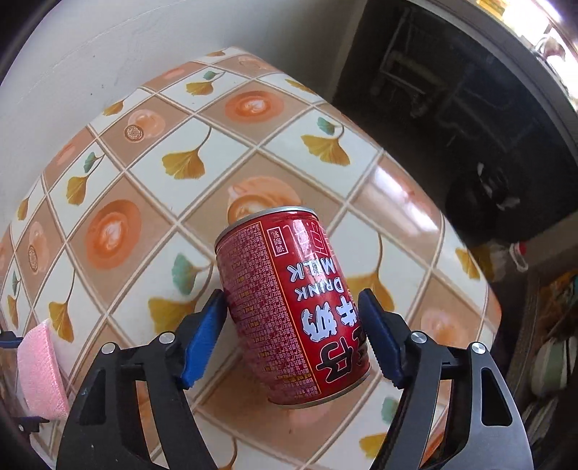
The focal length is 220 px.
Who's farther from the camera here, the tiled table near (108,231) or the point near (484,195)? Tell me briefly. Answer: The point near (484,195), by depth.
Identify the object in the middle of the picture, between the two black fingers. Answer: It is a red drink can with white lettering.
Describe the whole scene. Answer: A red drink can stands on a surface of white and tan tiles decorated with leaf shapes and orange circles, with black gripper fingers on either side of it. A pink object is partly visible at the left edge, and a dark, glossy area with blurry clutter lies beyond the tiles on the right.
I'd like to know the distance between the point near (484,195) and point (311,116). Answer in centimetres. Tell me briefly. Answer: Estimated: 78.6 cm.
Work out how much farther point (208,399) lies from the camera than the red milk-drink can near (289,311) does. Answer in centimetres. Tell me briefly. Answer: by 4.1 cm
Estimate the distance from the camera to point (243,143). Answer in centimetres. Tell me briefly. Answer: 21.3 cm.
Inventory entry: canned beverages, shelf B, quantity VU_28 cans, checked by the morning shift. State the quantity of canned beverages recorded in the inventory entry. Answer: The recorded quantity is VU_28 cans.
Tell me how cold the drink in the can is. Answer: The photo can't show its temperature.
